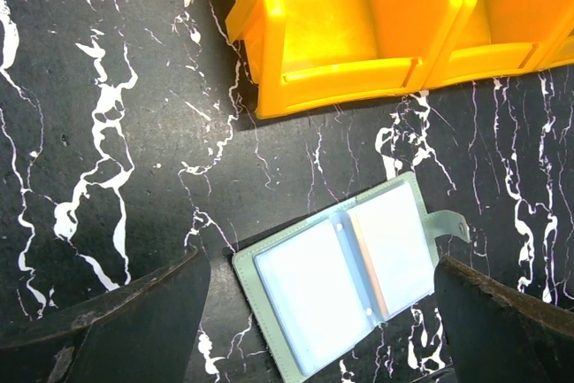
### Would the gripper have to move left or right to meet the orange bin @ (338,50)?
Easy: right.

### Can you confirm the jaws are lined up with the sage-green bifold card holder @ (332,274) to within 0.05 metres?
no

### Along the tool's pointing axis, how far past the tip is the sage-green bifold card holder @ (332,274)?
60 millimetres from the fingertips.

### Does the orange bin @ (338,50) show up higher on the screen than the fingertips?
Yes.

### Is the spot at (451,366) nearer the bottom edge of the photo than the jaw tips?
Yes.

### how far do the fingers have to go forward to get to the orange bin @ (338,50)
Approx. 179 millimetres.

